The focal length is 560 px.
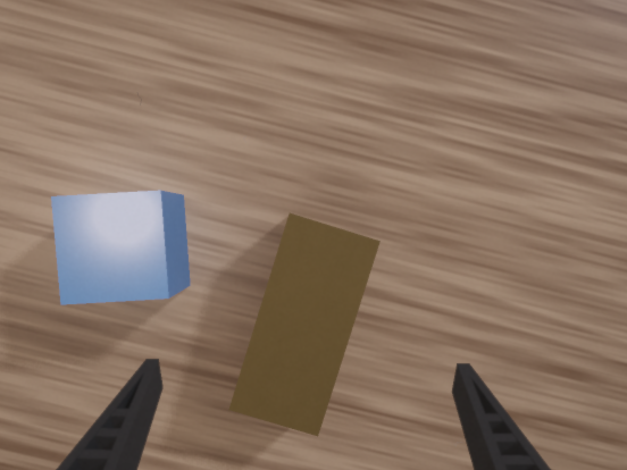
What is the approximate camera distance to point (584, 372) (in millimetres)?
197

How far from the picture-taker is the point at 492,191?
0.195 m

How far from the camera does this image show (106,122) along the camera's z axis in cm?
19.1

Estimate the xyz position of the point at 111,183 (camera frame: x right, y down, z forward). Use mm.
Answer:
(-69, -18, 192)

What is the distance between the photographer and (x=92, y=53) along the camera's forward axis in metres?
0.191

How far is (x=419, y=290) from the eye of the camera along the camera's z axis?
0.640ft

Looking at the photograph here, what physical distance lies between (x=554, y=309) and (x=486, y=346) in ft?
0.090

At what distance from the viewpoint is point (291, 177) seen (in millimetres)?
193

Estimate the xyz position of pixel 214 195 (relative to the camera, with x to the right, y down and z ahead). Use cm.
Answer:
(-3.4, -1.3, 19.3)

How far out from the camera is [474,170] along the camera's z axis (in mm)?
194

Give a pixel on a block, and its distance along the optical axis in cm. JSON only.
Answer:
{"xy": [303, 325], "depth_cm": 16.7}

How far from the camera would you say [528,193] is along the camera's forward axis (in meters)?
0.195
